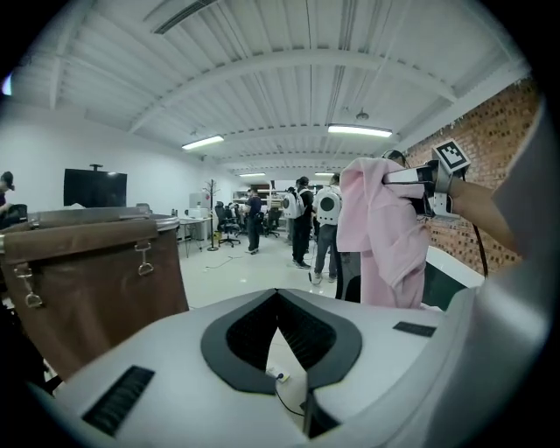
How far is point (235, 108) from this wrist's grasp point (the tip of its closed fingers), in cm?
286.0

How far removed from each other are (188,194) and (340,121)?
4479mm

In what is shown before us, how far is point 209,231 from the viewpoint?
3.506 metres

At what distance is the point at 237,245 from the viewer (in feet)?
11.567

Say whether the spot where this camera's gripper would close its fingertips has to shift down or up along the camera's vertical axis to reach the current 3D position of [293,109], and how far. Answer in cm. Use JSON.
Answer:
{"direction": "up", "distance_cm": 208.0}

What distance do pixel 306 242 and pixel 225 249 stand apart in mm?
2009

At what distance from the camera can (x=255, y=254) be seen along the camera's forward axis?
9.679ft

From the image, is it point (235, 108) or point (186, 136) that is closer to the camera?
point (235, 108)

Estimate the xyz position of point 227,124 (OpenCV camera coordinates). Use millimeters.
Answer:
(-1069, -2107, 2421)

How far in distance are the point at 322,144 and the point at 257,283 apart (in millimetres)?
3754

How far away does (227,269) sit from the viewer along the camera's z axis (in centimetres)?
215.3

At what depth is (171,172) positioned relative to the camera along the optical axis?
9.664 feet

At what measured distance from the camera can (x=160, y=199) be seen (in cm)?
271.5

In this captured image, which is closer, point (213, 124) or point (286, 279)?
point (286, 279)

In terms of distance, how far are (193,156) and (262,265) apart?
398.2 centimetres

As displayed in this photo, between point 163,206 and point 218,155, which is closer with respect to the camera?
point 163,206

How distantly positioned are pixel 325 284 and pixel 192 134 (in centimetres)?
364.0

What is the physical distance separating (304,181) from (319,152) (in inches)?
91.88

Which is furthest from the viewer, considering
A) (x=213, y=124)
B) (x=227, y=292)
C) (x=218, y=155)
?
(x=218, y=155)

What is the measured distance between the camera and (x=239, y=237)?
4.398 m

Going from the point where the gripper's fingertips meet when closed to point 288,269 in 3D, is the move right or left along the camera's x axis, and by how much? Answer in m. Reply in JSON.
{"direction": "right", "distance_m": 0.203}

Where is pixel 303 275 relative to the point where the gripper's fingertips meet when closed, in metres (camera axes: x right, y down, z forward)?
(0.435, 0.866, 1.973)

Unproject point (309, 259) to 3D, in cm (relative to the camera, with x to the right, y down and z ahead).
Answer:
(69.9, 84.0, 271.3)

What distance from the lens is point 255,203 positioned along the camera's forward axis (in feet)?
9.628

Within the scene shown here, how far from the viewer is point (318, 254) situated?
189.8 cm

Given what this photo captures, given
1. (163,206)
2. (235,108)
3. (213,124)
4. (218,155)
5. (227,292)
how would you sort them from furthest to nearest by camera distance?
(218,155), (163,206), (213,124), (235,108), (227,292)

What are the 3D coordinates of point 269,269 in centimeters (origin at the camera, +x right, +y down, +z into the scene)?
(-11.9, 87.5, 223.1)
